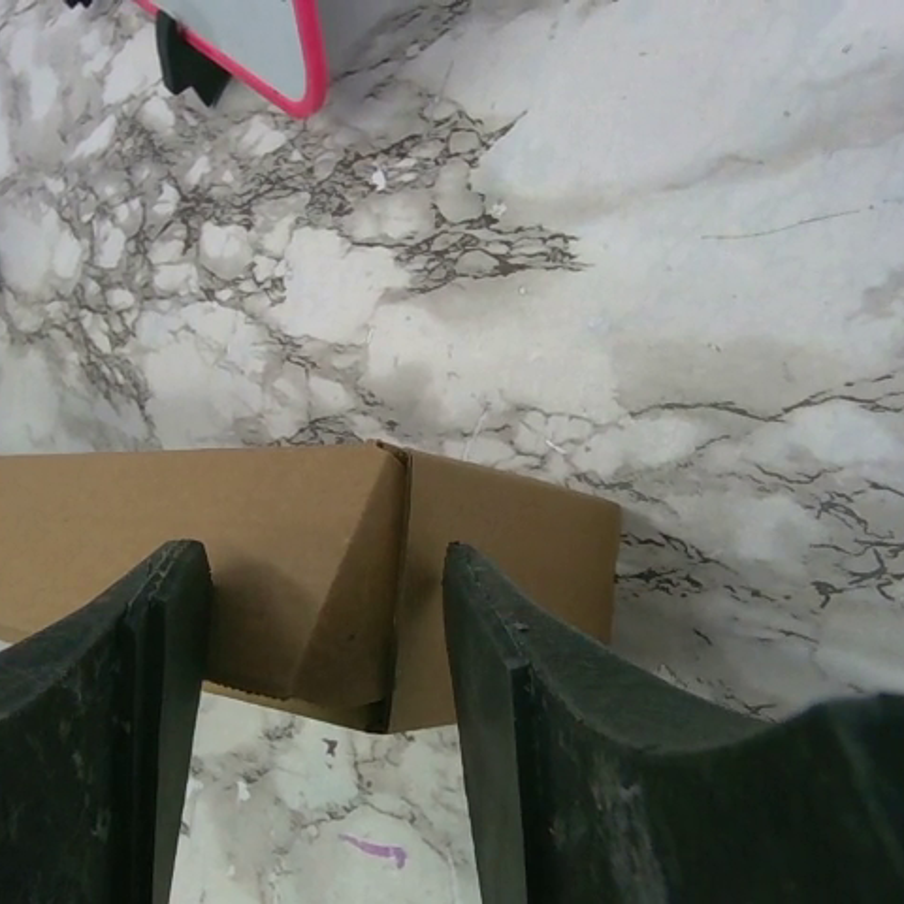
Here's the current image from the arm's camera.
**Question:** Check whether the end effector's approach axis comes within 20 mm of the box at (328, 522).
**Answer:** yes

